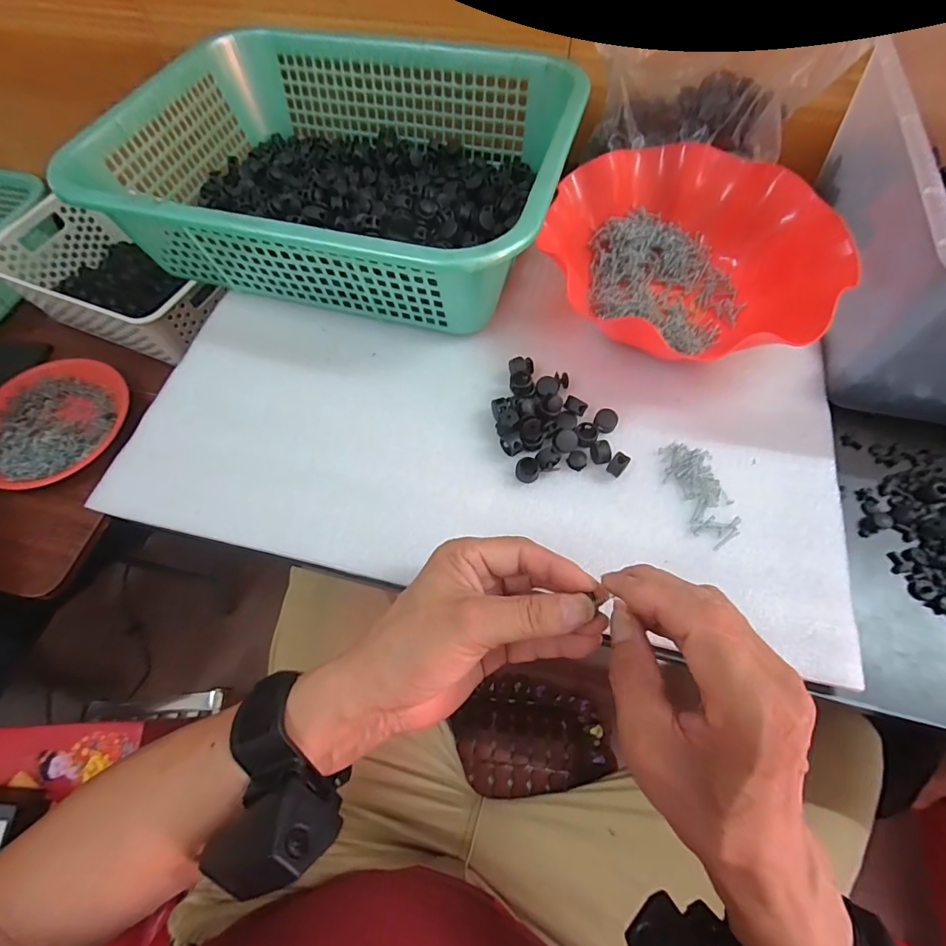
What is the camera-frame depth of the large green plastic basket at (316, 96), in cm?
41.8
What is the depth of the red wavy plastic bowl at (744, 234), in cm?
38.9
